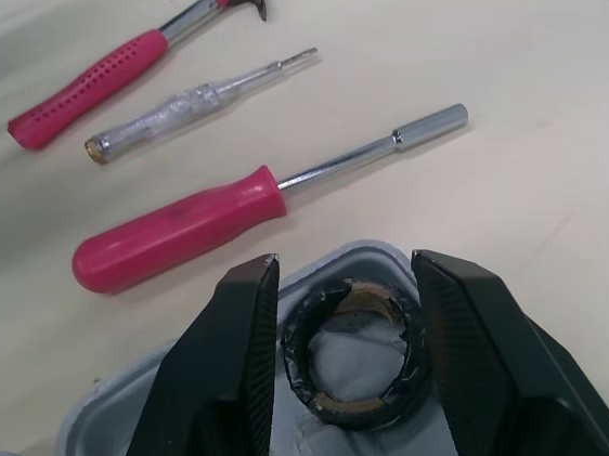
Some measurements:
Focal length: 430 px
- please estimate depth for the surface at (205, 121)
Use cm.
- 24.3 cm, roughly.
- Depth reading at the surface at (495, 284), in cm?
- Looks like 7.3 cm.
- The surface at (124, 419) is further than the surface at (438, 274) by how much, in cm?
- The gap is 5.3 cm.
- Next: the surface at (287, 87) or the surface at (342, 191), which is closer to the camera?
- The nearer one is the surface at (342, 191).
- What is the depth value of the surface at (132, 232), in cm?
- It's 17.7 cm away.
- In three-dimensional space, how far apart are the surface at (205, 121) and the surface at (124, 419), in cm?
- It's about 16.3 cm.
